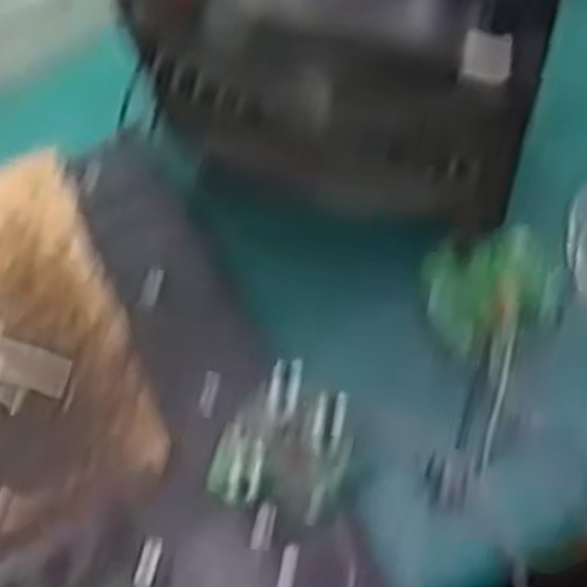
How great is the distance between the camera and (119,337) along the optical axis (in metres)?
0.495

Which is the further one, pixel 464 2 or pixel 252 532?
pixel 252 532

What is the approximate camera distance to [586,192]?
0.513 m

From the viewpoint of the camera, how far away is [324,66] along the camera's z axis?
446mm

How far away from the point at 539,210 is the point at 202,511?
0.632 ft

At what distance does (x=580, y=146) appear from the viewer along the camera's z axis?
0.512 m

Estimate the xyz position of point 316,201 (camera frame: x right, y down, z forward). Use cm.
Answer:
(1.0, -3.8, 51.5)

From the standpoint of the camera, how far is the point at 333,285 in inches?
19.65

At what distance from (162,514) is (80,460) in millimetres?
41

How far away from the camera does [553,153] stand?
513 mm

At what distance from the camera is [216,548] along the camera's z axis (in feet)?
1.520

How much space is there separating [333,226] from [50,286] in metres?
0.121

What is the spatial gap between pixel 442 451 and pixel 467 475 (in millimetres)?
14

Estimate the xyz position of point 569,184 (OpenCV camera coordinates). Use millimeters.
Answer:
(118, -46, 514)

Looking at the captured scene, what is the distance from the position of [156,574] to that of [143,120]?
190mm

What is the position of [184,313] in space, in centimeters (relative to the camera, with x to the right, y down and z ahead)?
(-4.5, 0.9, 49.7)

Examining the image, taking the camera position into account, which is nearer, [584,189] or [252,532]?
[252,532]

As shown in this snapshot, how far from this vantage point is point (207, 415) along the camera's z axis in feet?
1.578

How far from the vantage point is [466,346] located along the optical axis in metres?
0.486

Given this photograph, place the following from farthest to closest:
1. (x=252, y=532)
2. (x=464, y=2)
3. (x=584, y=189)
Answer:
(x=584, y=189), (x=252, y=532), (x=464, y=2)

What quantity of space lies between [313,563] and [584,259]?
172 mm

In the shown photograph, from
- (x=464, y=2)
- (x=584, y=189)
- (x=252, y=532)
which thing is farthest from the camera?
(x=584, y=189)
